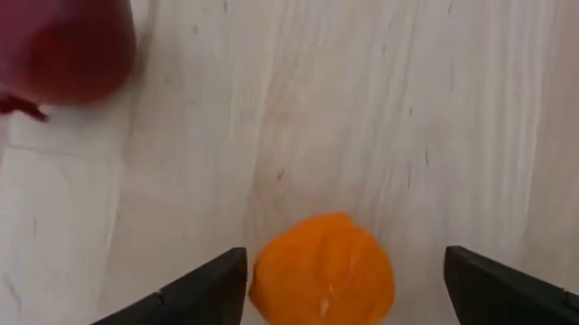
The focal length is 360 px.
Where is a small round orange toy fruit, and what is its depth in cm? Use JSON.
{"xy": [323, 286], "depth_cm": 9.3}
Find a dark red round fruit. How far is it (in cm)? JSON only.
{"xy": [50, 46], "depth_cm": 9.6}
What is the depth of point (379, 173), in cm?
12.3
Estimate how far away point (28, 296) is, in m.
0.127
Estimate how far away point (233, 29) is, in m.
0.131
